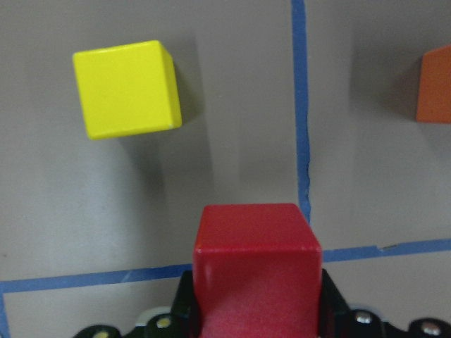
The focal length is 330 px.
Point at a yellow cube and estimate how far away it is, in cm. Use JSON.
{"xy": [127, 88], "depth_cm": 18.3}
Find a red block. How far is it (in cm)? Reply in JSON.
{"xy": [257, 257], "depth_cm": 13.0}
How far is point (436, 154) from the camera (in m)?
0.241
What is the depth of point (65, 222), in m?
0.244
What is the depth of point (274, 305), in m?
0.133
